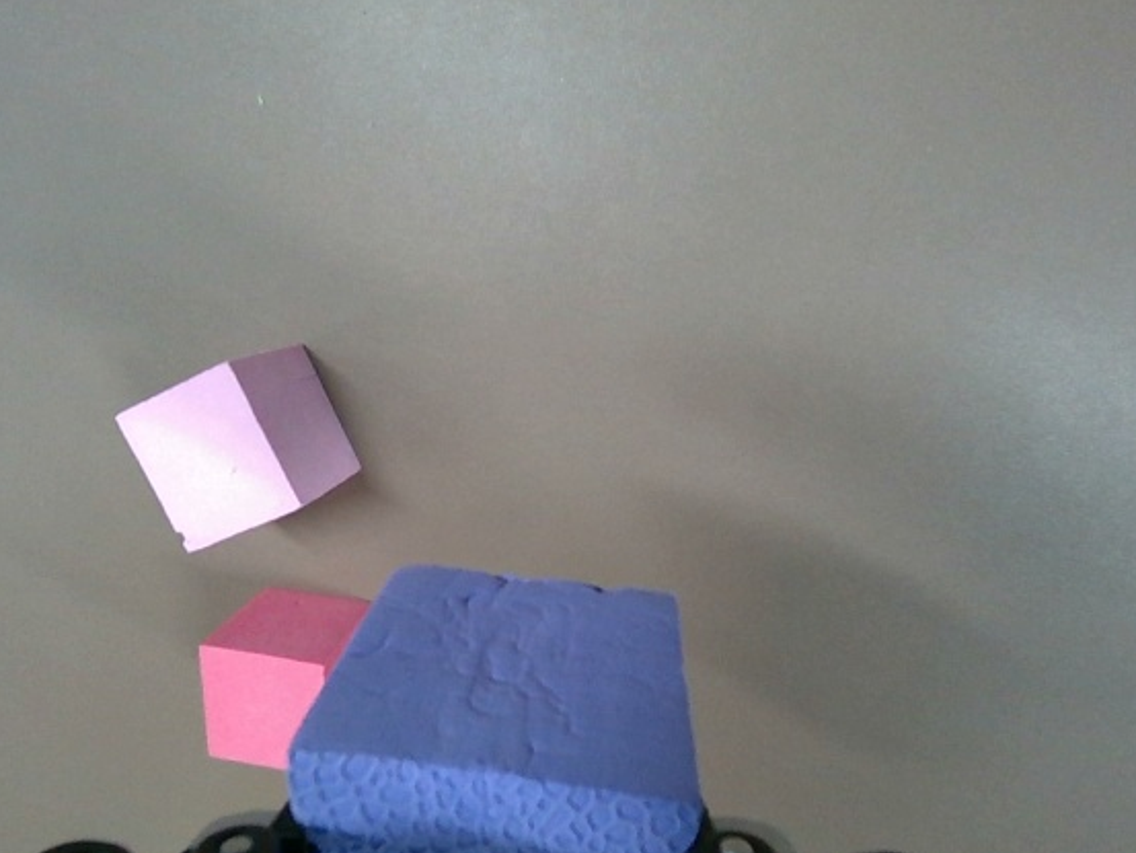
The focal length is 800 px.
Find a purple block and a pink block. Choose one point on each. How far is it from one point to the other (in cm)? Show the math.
Purple block: at (498, 796), depth: about 11.4 cm
Pink block: at (237, 447), depth: about 31.4 cm
Difference across the image: about 13.4 cm
Depth difference = 31.4 - 11.4 = 20.0 cm
Distance = sqrt(difference across the image^2 + depth difference^2) = sqrt(13.4^2 + 20.0^2) = 24.1 cm
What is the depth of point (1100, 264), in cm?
29.4
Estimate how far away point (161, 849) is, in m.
0.474
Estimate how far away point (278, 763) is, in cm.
36.0
